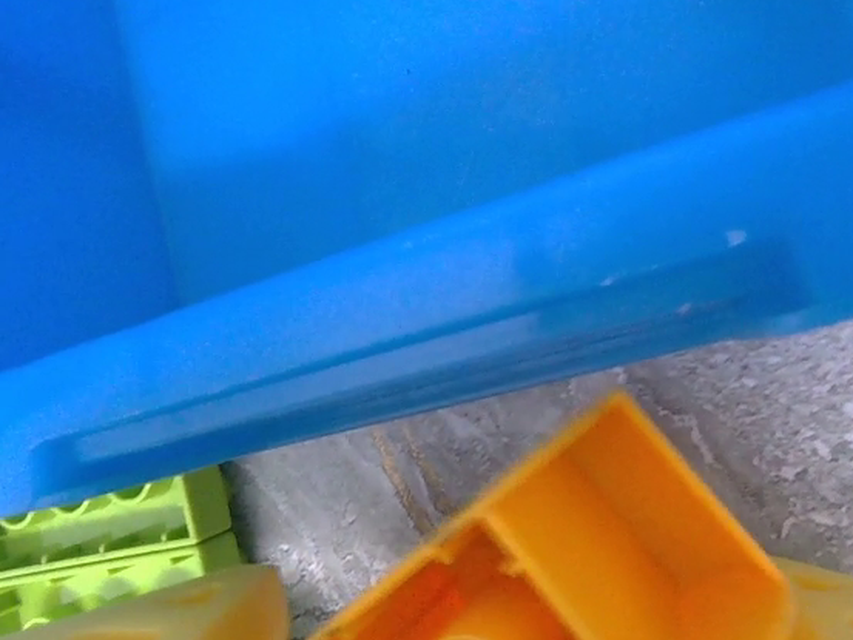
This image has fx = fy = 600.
(1) What is the depth value of the blue plastic bin at pixel (x=300, y=213)?
a: 4 in
b: 7 in
Solution: a
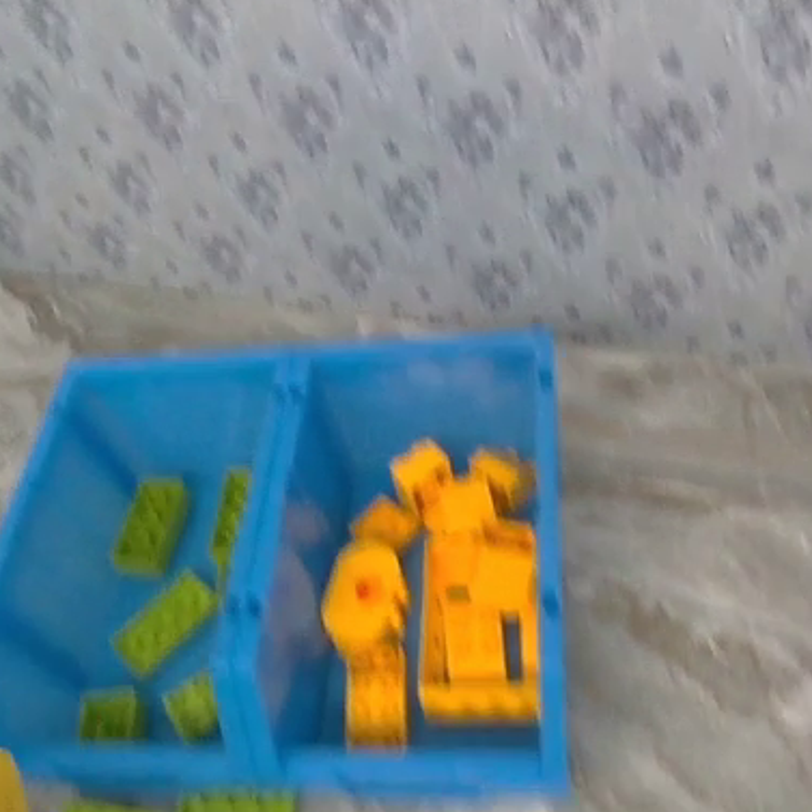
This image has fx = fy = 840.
(2) What is the depth value of the blue bin at pixel (x=317, y=418)?
a: 11 in
b: 20 in
Solution: b
